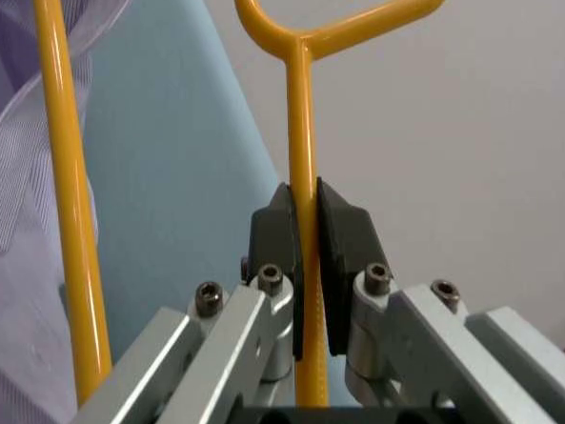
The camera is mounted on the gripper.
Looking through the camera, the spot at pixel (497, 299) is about 0.62 m away.
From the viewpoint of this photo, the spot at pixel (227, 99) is 0.55 m away.
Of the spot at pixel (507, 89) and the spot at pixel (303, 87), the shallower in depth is the spot at pixel (303, 87).
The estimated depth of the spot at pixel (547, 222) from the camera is 0.61 m.
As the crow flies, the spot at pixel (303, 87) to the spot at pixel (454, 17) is 0.63 m.
